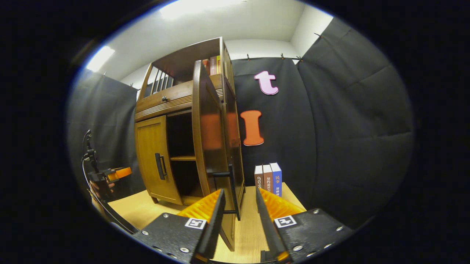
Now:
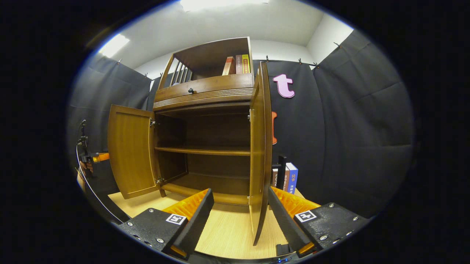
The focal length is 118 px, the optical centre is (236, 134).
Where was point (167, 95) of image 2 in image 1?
[146, 105]
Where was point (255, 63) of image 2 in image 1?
[235, 63]
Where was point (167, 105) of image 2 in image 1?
[147, 115]
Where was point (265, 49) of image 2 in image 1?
[247, 48]
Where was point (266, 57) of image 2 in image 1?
[247, 55]
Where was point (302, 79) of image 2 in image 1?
[285, 74]
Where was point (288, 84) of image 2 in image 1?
[271, 80]
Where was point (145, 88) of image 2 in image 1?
[132, 99]
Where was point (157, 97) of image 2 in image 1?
[137, 108]
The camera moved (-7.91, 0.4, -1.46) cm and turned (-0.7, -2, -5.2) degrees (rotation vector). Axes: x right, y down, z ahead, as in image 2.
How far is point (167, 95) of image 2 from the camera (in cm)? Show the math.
Same point in image 1: (146, 105)
Lens distortion: too large to triangulate
Depth ≈ 45.9 cm
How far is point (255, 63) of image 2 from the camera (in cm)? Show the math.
Same point in image 1: (235, 63)
Lens distortion: too large to triangulate
Depth ≈ 89.9 cm
